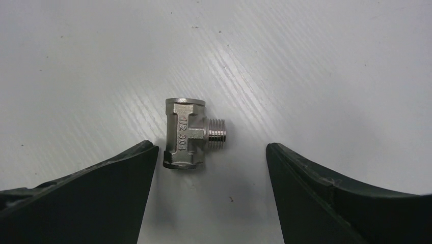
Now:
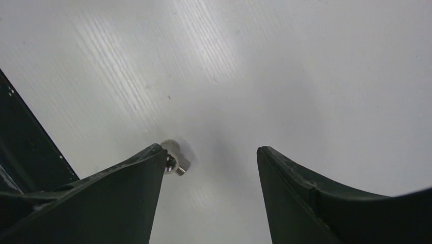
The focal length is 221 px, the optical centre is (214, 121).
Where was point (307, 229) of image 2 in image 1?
on the gripper
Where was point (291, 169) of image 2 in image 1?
on the gripper
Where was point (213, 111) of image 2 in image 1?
hidden
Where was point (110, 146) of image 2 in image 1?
out of view
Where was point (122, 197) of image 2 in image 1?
on the gripper
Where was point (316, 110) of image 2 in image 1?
out of view
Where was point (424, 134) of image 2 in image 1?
out of view
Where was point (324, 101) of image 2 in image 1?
out of view
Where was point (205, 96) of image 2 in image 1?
hidden
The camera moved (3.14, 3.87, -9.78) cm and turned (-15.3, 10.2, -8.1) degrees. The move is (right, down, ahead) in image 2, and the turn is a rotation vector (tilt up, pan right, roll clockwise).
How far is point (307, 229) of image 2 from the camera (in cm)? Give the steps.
Match in image 1: it moves with the camera, so can't triangulate
Depth: about 7.1 cm
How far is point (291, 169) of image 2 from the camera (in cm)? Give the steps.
Match in image 1: it moves with the camera, so can't triangulate
Depth: about 9.5 cm
